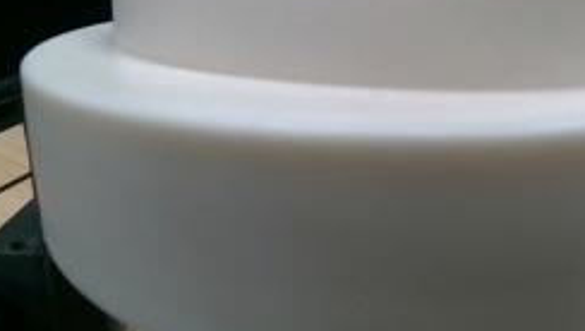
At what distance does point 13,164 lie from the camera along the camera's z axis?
34.6cm

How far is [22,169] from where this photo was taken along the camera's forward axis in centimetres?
34.1

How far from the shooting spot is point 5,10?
3.239ft

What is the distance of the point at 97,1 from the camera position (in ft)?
3.774

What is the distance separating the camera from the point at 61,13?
1088 mm

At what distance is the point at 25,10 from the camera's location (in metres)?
1.020

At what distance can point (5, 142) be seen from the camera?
0.367 metres
